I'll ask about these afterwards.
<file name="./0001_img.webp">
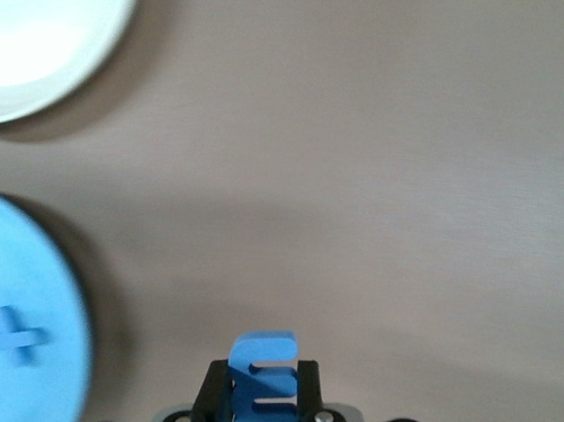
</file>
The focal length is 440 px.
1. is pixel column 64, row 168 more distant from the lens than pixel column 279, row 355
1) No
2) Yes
2
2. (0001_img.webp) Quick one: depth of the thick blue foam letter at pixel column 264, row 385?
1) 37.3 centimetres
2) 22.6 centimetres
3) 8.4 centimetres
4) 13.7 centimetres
4
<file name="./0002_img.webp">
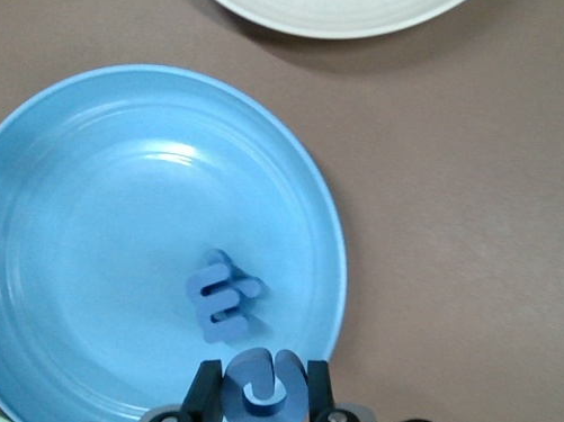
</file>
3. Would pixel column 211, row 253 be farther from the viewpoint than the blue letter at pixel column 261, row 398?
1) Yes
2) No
1
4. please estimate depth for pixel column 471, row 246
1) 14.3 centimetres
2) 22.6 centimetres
2
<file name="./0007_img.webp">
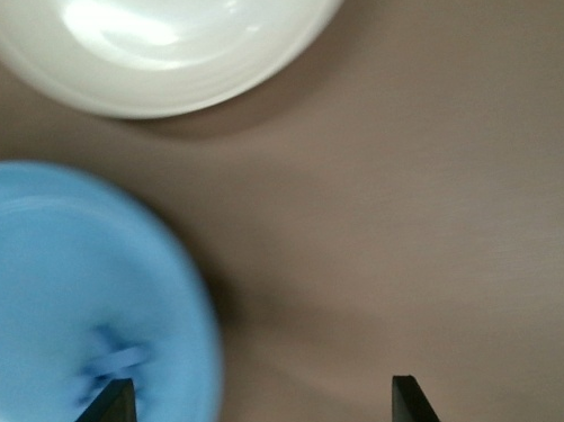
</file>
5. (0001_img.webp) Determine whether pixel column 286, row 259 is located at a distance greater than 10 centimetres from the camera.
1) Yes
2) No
1
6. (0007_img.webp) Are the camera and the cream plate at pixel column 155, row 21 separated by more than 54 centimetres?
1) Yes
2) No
2
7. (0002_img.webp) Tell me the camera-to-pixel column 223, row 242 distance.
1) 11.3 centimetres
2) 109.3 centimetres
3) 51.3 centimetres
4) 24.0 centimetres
4
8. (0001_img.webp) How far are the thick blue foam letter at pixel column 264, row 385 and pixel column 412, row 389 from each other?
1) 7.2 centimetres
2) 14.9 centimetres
2
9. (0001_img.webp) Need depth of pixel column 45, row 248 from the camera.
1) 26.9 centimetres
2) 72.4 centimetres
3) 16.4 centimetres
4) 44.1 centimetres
1
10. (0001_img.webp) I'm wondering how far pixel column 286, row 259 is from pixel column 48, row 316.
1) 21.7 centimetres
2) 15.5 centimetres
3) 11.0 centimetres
2
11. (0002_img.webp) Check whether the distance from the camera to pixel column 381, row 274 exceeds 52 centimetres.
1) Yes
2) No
2
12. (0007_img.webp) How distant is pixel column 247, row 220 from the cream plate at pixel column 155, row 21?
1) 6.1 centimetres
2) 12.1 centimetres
2
